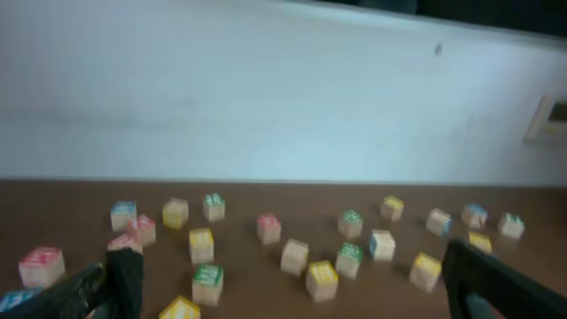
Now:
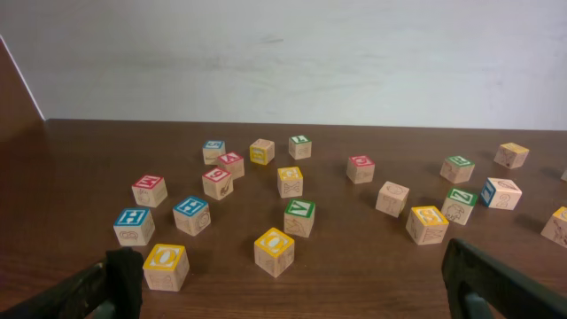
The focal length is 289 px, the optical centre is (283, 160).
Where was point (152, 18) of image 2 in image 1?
[60, 76]
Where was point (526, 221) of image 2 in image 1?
[399, 268]
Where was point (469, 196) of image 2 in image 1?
[356, 252]
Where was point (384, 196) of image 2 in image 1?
[287, 257]
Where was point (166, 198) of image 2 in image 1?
[64, 274]
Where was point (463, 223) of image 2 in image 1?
[353, 276]
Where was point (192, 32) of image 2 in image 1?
[105, 92]
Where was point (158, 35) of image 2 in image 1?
[65, 93]
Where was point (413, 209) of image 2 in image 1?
[310, 269]
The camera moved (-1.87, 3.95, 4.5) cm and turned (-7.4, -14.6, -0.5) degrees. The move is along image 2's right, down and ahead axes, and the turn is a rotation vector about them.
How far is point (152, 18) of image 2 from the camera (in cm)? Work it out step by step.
Same point in image 1: (60, 76)
Lens distortion: small
Without the rotation = (60, 76) rotated by (7.4, 14.6, 0.5) degrees = (154, 48)
Shift in y = 48 - 18 = 30 px
Pixels from centre = 48 - 160 = -112 px
Depth = (focal length * move down - pixels from centre * move ahead) / shift = (289 * 3.95 - (-112) * 4.5) / 30 = (1141.55 - (-504)) / 30 = 1645.55 / 30 = 54.9 cm
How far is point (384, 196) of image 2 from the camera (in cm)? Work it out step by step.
Same point in image 1: (287, 257)
Lens distortion: small
Without the rotation = (287, 257) rotated by (7.4, 14.6, 0.5) degrees = (360, 220)
Shift in x = 360 - 384 = -24 px
Pixels from centre = 360 - 283 = 77 px
Depth = (focal length * move right - pixels from centre * move ahead) / shift = (289 * (-1.87) - 77 * 4.5) / (-24) = (-540.43 - 346.5) / (-24) = -886.93 / (-24) = 37.0 cm
